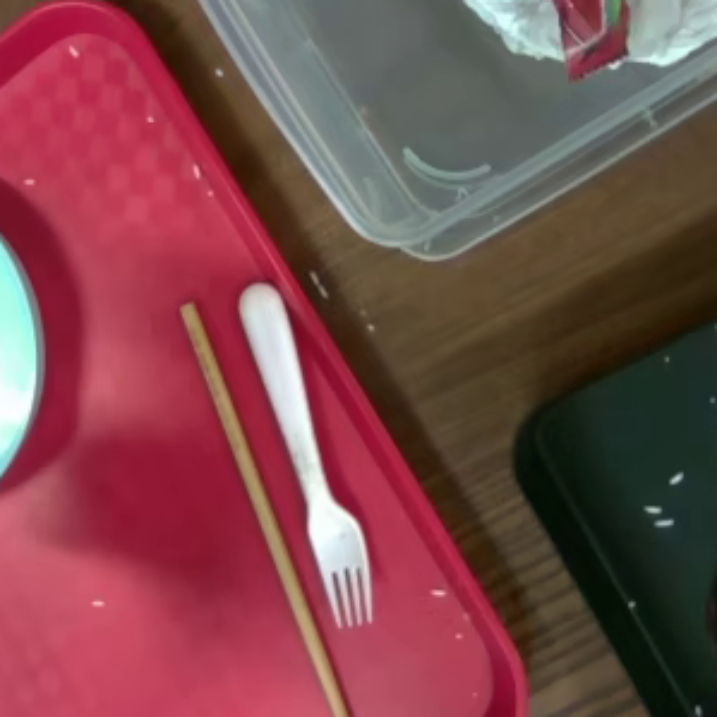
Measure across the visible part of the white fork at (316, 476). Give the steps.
True size ≈ 16.5 cm
Endpoints: (257, 283), (362, 622)
Apparent size = √((362 - 257)² + (622 - 283)²) = 355 px
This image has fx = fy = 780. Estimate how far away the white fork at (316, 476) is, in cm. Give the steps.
Depth = focal length × true size / apparent size = 780 × 16.5 / 355 = 36.3 cm
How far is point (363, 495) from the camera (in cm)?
35.9
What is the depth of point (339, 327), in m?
0.362
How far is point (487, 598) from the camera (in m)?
0.350
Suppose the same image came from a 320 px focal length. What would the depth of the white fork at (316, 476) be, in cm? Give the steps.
Depth = focal length × true size / apparent size = 320 × 16.5 / 355 = 14.9 cm
